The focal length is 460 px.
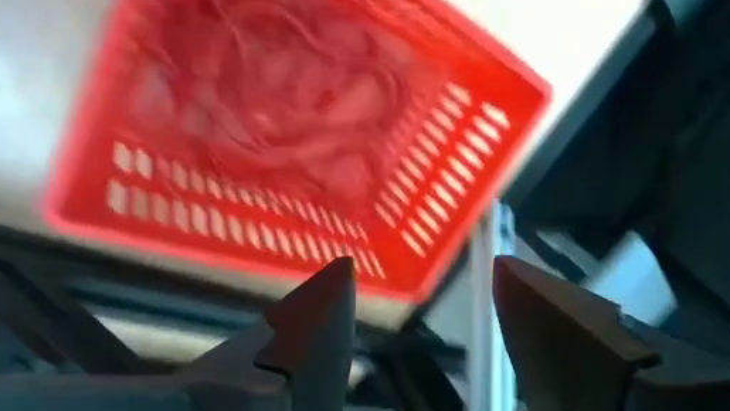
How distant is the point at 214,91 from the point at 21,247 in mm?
94

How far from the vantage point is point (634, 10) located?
249mm

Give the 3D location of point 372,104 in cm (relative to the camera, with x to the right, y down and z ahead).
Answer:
(0.3, -4.7, 21.5)

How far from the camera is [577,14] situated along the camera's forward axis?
0.776 ft

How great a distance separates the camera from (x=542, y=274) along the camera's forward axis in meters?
0.089

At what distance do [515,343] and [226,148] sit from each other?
148 millimetres

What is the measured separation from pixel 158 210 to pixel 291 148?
6.8cm

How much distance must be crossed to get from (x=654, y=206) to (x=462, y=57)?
22.92 inches

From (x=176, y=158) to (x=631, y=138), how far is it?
60.1 centimetres

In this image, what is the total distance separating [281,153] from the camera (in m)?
0.209

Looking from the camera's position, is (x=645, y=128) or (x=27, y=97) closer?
(x=27, y=97)

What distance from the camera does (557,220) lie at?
61.1 cm

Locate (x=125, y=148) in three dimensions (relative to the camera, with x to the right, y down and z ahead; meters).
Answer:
(-0.092, -0.022, 0.177)

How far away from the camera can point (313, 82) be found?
0.199 m

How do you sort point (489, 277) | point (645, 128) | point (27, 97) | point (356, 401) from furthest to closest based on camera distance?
point (645, 128), point (356, 401), point (489, 277), point (27, 97)

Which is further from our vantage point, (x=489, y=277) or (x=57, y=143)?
(x=489, y=277)

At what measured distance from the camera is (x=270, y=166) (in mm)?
209

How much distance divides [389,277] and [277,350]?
152 millimetres

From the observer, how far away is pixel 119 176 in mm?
164

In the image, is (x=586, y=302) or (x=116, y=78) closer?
(x=586, y=302)

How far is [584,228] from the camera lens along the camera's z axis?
25.14 inches

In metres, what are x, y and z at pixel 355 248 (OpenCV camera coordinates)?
(-0.005, 0.020, 0.217)

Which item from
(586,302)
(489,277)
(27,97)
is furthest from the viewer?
(489,277)
